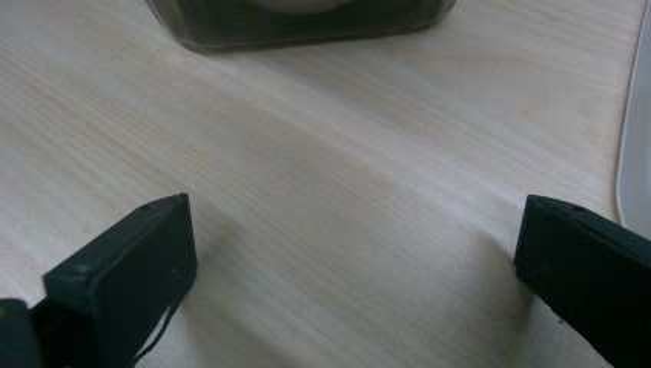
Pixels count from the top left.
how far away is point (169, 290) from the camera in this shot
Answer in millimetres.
71 millimetres.

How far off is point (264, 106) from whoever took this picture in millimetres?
128 millimetres.

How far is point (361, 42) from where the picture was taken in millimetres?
143 millimetres.

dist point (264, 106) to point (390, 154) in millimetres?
51 millimetres.

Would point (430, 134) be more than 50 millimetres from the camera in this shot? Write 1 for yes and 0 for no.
1

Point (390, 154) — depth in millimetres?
119 millimetres.

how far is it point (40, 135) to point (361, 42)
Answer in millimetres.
130 millimetres.

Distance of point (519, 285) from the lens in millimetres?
99 millimetres.

